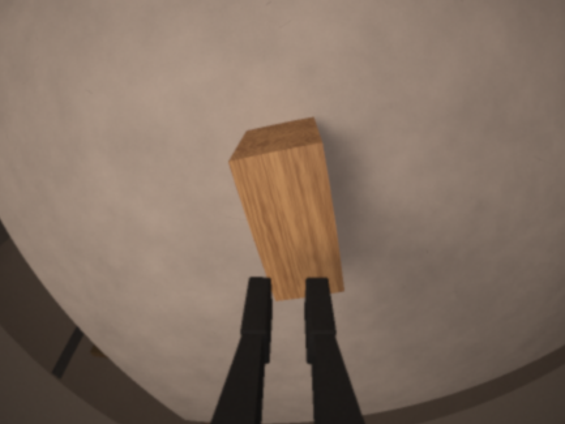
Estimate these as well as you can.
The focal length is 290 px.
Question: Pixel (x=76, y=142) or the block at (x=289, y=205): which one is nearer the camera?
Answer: The block at (x=289, y=205).

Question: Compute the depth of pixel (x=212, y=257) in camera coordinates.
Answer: 229 mm.

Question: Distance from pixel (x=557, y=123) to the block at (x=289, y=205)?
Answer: 234 mm.

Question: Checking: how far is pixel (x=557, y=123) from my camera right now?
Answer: 151 mm.

